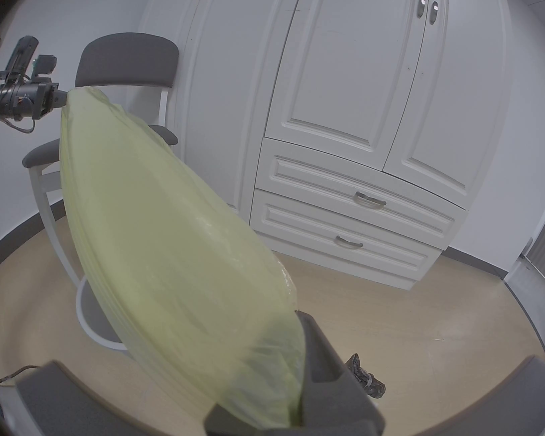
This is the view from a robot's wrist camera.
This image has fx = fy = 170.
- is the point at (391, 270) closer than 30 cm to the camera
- No.
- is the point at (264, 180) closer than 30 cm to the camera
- No.
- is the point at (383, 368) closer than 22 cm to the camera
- No.
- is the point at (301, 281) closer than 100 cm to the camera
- Yes.
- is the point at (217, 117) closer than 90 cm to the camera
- Yes.
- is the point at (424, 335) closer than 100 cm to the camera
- Yes.
